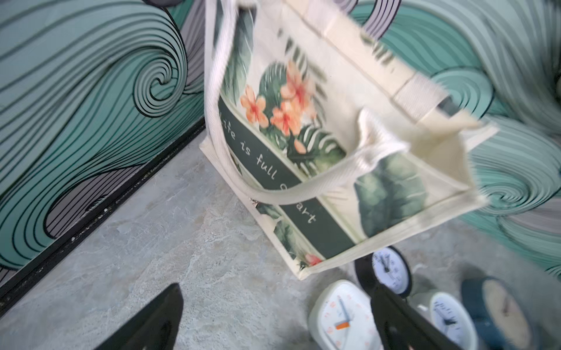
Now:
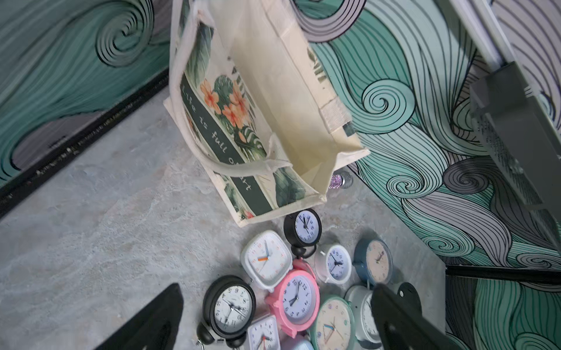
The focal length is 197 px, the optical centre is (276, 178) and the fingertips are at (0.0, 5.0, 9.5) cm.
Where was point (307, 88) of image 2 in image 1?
[367, 79]
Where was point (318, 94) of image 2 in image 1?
[386, 81]
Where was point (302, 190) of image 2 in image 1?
[419, 197]
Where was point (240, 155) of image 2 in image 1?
[296, 175]
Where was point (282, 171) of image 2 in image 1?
[379, 171]
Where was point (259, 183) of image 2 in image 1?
[329, 208]
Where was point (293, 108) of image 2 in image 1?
[357, 101]
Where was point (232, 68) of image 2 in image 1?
[285, 43]
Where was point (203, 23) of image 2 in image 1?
[242, 8]
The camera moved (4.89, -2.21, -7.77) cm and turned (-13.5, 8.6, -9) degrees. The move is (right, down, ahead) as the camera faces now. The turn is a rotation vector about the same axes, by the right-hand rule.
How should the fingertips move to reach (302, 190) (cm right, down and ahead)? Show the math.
Same point in image 1: (419, 197)
Lens distortion: small
Corrected for the turn = (419, 197) rotated by (13.5, -8.6, 9) degrees = (377, 169)
Parallax in x = 377 - 302 = 75 px
Pixels from centre = 377 - 276 = 101 px
Depth = (focal length · move right - pixels from centre · move ahead) / parallax = (197 · 4.89 - 101 · (-7.77)) / 75 = (963.33 - (-784.77)) / 75 = 1748.1 / 75 = 23.3 cm
Right of the camera = (x - centre x) · depth / focal length = (302 - 276) · 23.3 / 197 = 3.1 cm
Down from the camera = (y - centre y) · depth / focal length = (190 - 178) · 23.3 / 197 = 1.4 cm
Offset = (right, down, depth) - fingertips = (3.1, 1.4, 23.3) - (0.0, 5.0, 9.5) = (3.1, -3.6, 13.8) cm
If I closed now, would that point be between the fingertips? no
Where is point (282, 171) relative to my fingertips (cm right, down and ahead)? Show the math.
Same point in image 1: (379, 171)
Lens distortion: small
Corrected for the turn = (379, 171) rotated by (13.5, -8.6, 9) degrees = (349, 139)
Parallax in x = 349 - 282 = 67 px
Pixels from centre = 349 - 276 = 73 px
Depth = (focal length · move right - pixels from centre · move ahead) / parallax = (197 · 4.89 - 73 · (-7.77)) / 67 = (963.33 - (-567.21)) / 67 = 1530.54 / 67 = 22.8 cm
Right of the camera = (x - centre x) · depth / focal length = (282 - 276) · 22.8 / 197 = 0.7 cm
Down from the camera = (y - centre y) · depth / focal length = (171 - 178) · 22.8 / 197 = -0.8 cm
Offset = (right, down, depth) - fingertips = (0.7, -0.8, 22.8) - (0.0, 5.0, 9.5) = (0.7, -5.8, 13.3) cm
If I closed now, would that point be between the fingertips? no
